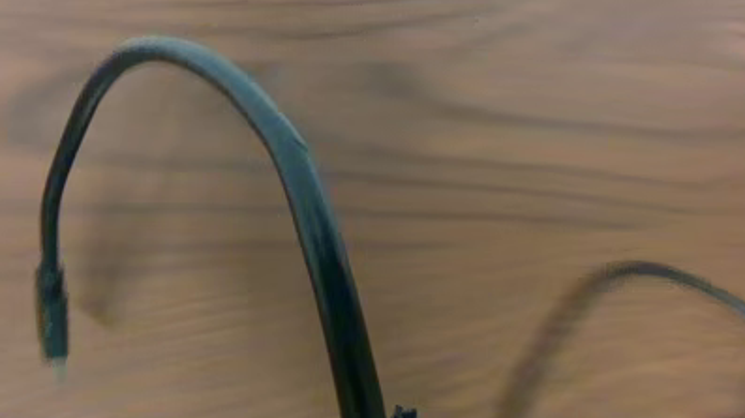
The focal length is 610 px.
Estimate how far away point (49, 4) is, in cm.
27.1
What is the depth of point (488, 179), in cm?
30.5
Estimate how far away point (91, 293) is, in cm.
24.3
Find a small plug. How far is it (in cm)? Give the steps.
Position in the image: (49, 276)
Opposite edges: (51, 267), (51, 362)
Size in pixels = 362 - 267 = 95 px
Physical size ~ 3.8 cm
Depth = focal length * physical size / size in pixels = 610 * 3.8 / 95 = 24.4 cm
